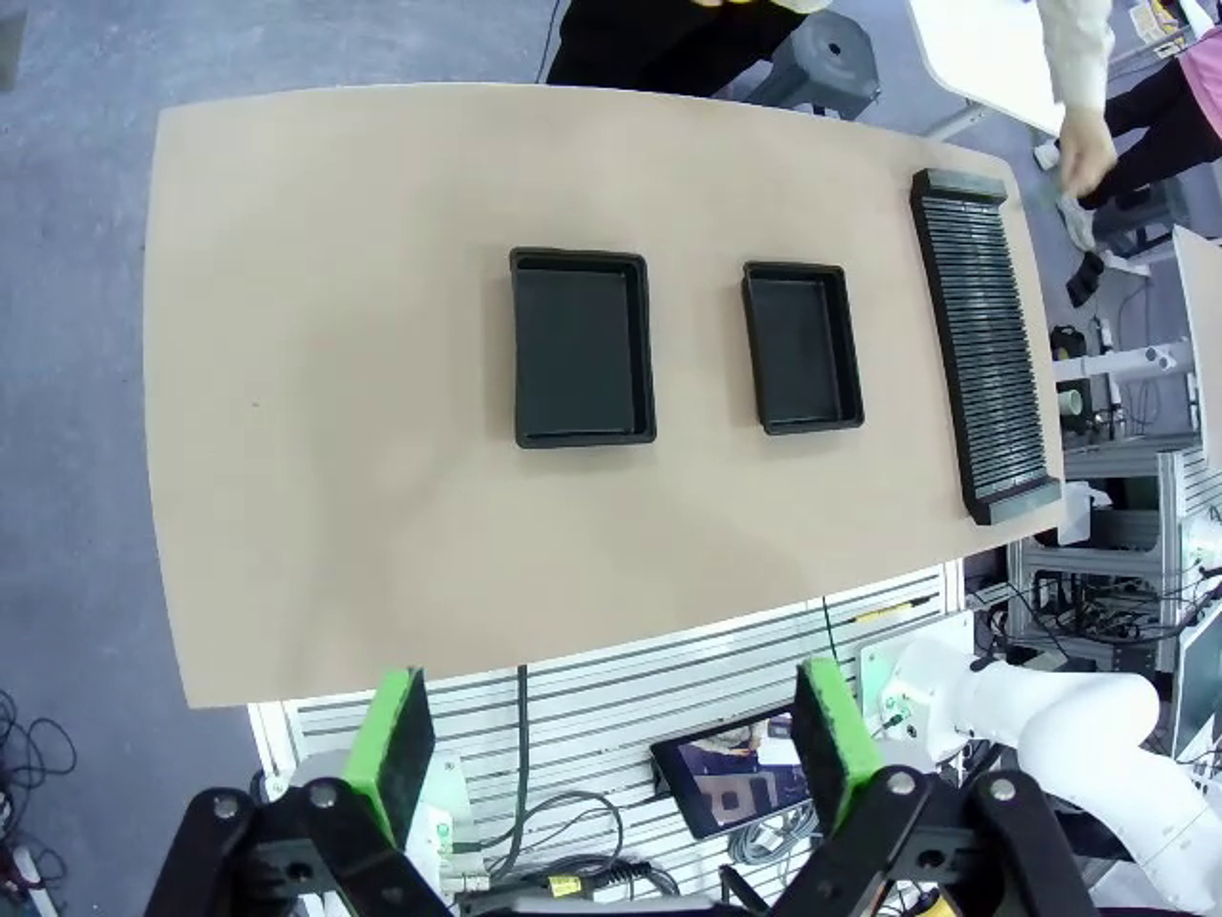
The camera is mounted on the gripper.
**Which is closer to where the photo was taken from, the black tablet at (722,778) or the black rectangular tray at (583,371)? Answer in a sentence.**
Of the two, the black tablet at (722,778) and the black rectangular tray at (583,371), the one nearest the camera is the black rectangular tray.

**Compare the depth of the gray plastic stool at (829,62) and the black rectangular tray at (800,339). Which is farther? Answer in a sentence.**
Measured from the camera, the farther of the gray plastic stool at (829,62) and the black rectangular tray at (800,339) is the gray plastic stool.

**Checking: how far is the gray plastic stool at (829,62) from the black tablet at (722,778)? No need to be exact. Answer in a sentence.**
Measured point to point, the gray plastic stool at (829,62) and the black tablet at (722,778) are 1538 mm apart.

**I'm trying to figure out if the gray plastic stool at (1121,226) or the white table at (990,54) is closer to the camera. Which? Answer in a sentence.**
Comparing how far the gray plastic stool at (1121,226) and the white table at (990,54) are from the camera, the nearer is the white table.

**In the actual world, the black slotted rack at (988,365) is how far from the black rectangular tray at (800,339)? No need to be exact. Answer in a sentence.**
In the real scene, the black slotted rack at (988,365) and the black rectangular tray at (800,339) are separated by 312 mm, point to point.

